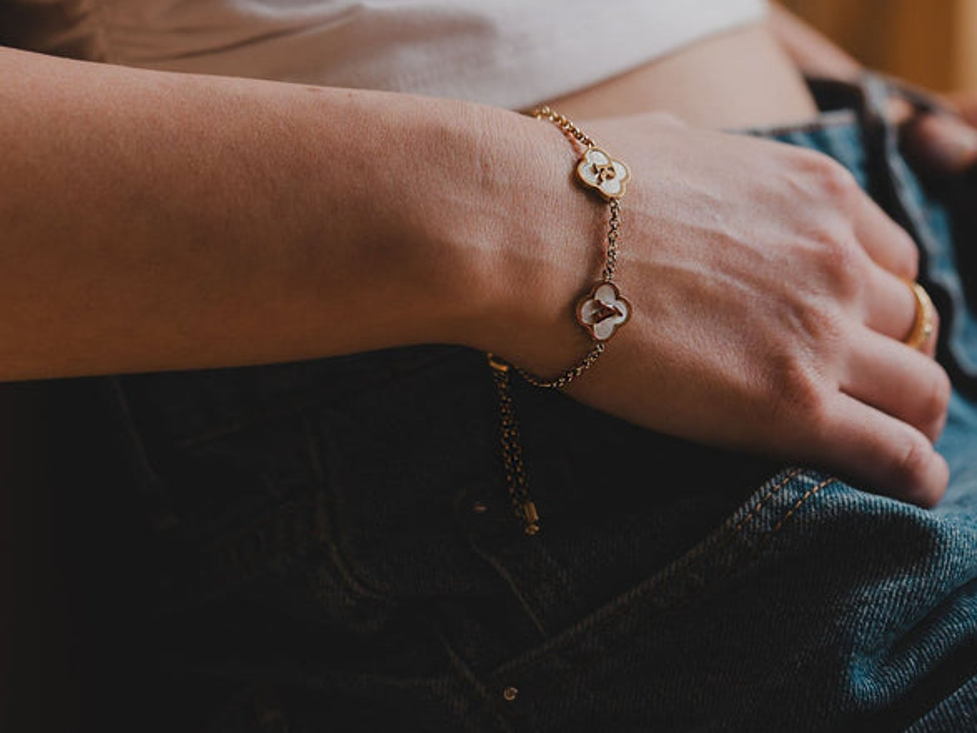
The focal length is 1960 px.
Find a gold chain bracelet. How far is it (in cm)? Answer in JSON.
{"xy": [588, 314], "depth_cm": 41.2}
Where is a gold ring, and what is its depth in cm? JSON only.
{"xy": [921, 319], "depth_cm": 46.4}
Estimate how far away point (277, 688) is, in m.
0.451
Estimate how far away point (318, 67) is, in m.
0.446
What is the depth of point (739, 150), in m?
0.452
